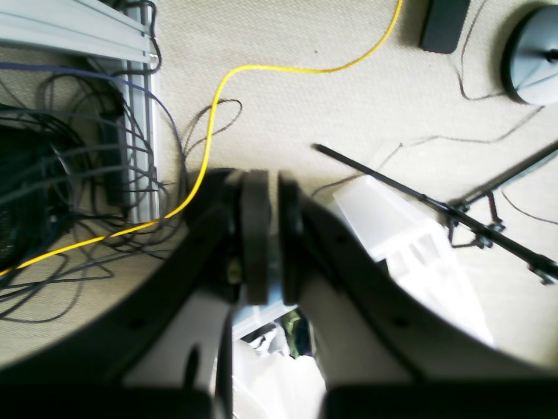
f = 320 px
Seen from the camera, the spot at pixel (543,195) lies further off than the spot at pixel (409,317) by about 31.5 inches.
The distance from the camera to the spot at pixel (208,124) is 28.4 inches.
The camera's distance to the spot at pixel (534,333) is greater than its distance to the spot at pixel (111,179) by 13.3 inches.
